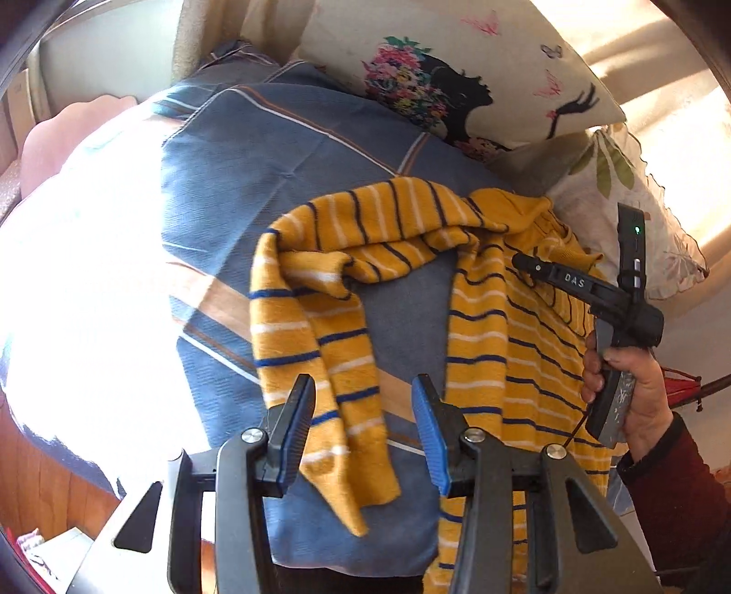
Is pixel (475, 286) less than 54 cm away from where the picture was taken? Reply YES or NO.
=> YES
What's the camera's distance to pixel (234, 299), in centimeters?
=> 17.1
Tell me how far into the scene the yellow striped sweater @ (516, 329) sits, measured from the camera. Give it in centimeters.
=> 24.6
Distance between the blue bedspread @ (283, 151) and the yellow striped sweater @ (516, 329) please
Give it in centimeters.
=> 27.9
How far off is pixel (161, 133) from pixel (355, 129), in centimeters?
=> 20.8
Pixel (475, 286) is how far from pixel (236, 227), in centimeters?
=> 20.4
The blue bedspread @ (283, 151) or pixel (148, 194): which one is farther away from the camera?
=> blue bedspread @ (283, 151)
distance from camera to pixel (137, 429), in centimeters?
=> 11.6
